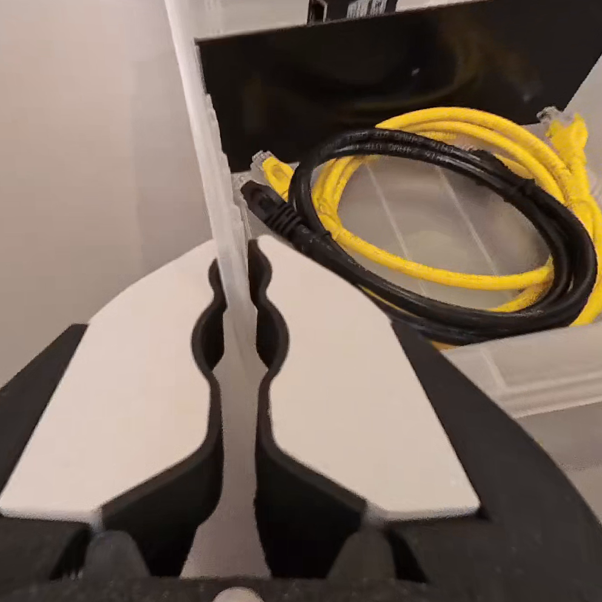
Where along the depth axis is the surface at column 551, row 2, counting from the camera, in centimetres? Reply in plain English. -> The distance from the camera to the surface at column 551, row 2 is 20.7 cm.
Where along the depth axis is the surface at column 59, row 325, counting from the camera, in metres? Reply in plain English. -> The distance from the camera to the surface at column 59, row 325 is 0.211 m.
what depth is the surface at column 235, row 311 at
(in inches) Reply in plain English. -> The surface at column 235, row 311 sits 4.7 in from the camera.
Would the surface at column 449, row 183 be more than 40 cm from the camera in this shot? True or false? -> False
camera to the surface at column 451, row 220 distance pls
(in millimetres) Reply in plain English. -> The range from the camera to the surface at column 451, row 220 is 243 mm.
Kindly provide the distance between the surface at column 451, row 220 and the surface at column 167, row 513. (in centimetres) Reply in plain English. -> Straight-line distance, the surface at column 451, row 220 to the surface at column 167, row 513: 20.8 cm.
